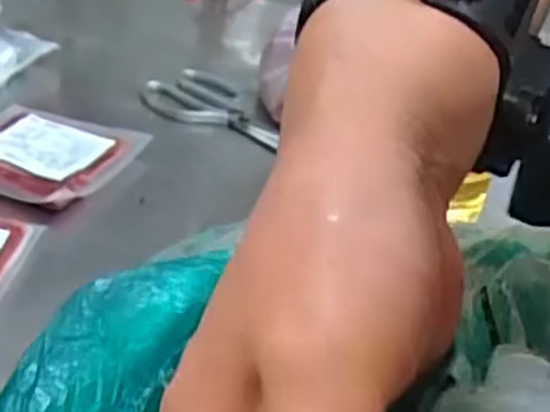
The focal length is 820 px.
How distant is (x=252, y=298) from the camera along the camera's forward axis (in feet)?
0.56

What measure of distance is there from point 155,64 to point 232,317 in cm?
101.3

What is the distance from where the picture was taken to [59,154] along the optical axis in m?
0.78

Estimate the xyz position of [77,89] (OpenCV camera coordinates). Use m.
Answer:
(-0.240, -0.142, 0.985)

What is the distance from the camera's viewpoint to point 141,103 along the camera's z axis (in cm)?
95.5

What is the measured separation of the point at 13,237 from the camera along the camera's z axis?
666mm

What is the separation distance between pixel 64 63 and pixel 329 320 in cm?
87.8

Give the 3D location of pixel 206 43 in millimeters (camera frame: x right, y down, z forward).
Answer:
(-109, -258, 1295)

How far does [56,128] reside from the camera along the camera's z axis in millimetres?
817

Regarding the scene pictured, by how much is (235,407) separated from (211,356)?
12mm

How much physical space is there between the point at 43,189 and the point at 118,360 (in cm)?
49.3

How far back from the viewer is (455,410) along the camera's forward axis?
0.674 ft

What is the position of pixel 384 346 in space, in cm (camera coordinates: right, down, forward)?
(2.0, 2.6, 15.6)

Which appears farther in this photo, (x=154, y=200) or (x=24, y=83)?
(x=24, y=83)

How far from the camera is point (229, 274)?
0.18 metres

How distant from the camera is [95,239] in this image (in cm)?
71.7

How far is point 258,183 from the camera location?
32.99 inches

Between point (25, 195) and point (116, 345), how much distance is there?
0.49 m

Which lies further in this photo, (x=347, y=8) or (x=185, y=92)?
(x=185, y=92)

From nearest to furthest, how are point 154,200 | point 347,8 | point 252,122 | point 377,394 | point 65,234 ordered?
point 377,394, point 347,8, point 65,234, point 154,200, point 252,122

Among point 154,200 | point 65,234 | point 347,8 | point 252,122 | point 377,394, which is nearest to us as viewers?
point 377,394

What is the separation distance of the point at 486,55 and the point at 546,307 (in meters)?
0.09

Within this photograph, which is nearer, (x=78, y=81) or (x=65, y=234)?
(x=65, y=234)
